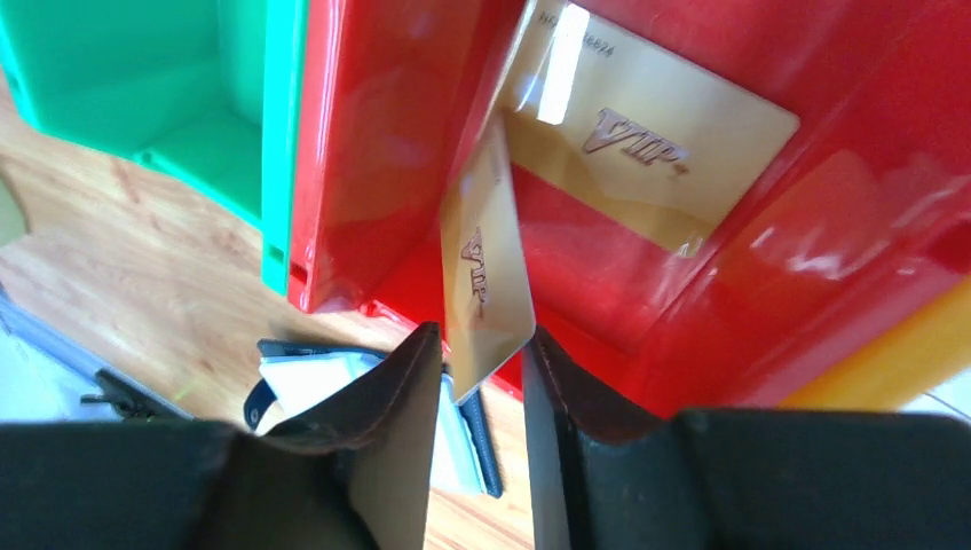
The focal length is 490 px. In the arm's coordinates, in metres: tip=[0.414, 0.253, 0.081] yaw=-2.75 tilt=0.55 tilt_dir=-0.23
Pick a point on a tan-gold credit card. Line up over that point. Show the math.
Tan-gold credit card: at (490, 317)
Where the gripper would land: (460, 331)
Offset right in the image ~ 0.013 m
Offset up in the image ~ 0.012 m
Image right, in the arm's axes = (cos(yaw), sin(yaw)) = (cos(-2.75), sin(-2.75)) = (-0.924, -0.382)
Image up, in the arm's axes = (-sin(yaw), cos(yaw)) = (0.382, -0.924)
Move = offset right * image right + offset up * image up = 0.013 * (-0.924, -0.382) + 0.012 * (0.382, -0.924) = (-0.007, -0.016) m
Goal = tip + move = (0.414, 0.253) + (-0.007, -0.016) = (0.407, 0.237) m
Distance to move = sqrt((-0.007)**2 + (-0.016)**2) = 0.017 m
Already lined up (within 0.02 m)? 0.017 < 0.02, so yes
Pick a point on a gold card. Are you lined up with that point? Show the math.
Gold card: at (638, 131)
Where the gripper would land: (460, 331)
Offset right in the image ~ 0.034 m
Offset up in the image ~ 0.050 m
Image right, in the arm's axes = (cos(yaw), sin(yaw)) = (cos(-2.75), sin(-2.75)) = (-0.924, -0.382)
Image up, in the arm's axes = (-sin(yaw), cos(yaw)) = (0.382, -0.924)
Move = offset right * image right + offset up * image up = 0.034 * (-0.924, -0.382) + 0.050 * (0.382, -0.924) = (-0.012, -0.059) m
Goal = tip + move = (0.414, 0.253) + (-0.012, -0.059) = (0.402, 0.194) m
Distance to move = sqrt((-0.012)**2 + (-0.059)**2) = 0.060 m
Lined up (within 0.02 m)? 0.060 >= 0.02, so no
